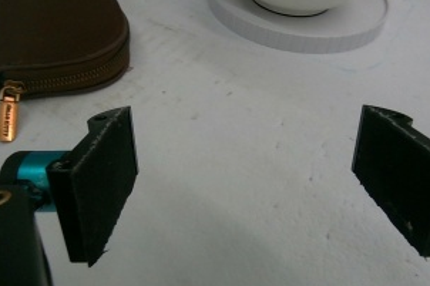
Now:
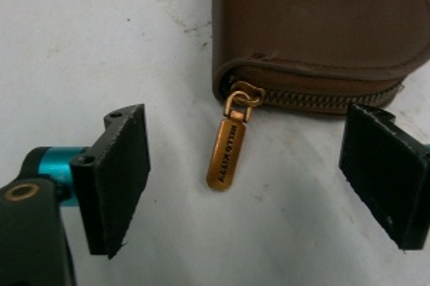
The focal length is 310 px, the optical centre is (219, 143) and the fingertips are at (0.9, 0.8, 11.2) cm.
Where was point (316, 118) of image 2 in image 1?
[71, 94]
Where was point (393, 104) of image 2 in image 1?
[124, 77]
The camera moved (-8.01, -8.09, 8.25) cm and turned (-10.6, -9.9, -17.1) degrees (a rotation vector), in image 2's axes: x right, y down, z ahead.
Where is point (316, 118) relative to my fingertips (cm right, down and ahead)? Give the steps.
In image 1: (71, 94)
Lens distortion: small
With the camera's turn undone = (71, 94) rotated by (10.6, 9.9, 17.1) degrees = (154, 4)
Disparity in x = 154 - 316 = -162 px
Pixels from centre = 154 - 219 = -65 px
Depth = (focal length * move right - pixels from centre * move ahead) / disparity = (310 * (-8.01) - (-65) * 8.25) / (-162) = (-2483.1 - (-536.25)) / (-162) = -1946.85 / (-162) = 12.0 cm
Right of the camera = (x - centre x) * depth / focal length = (316 - 219) * 12.0 / 310 = 3.8 cm
Down from the camera = (y - centre y) * depth / focal length = (118 - 143) * 12.0 / 310 = -1.0 cm
From the fingertips = (right, down, depth) - fingertips = (3.8, -1.0, 12.0) - (0.9, 0.8, 11.2) = (2.9, -1.8, 0.8) cm
If I closed now, would that point be between the fingertips? maybe
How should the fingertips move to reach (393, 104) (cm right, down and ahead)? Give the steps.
In image 1: (124, 77)
Lens distortion: small
With the camera's turn undone = (124, 77) rotated by (10.6, 9.9, 17.1) degrees = (208, -1)
Disparity in x = 208 - 393 = -185 px
Pixels from centre = 208 - 219 = -11 px
Depth = (focal length * move right - pixels from centre * move ahead) / disparity = (310 * (-8.01) - (-11) * 8.25) / (-185) = (-2483.1 - (-90.75)) / (-185) = -2392.35 / (-185) = 12.9 cm
Right of the camera = (x - centre x) * depth / focal length = (393 - 219) * 12.9 / 310 = 7.2 cm
Down from the camera = (y - centre y) * depth / focal length = (104 - 143) * 12.9 / 310 = -1.6 cm
From the fingertips = (right, down, depth) - fingertips = (7.2, -1.6, 12.9) - (0.9, 0.8, 11.2) = (6.3, -2.4, 1.7) cm
If I closed now, would that point be between the fingertips? no
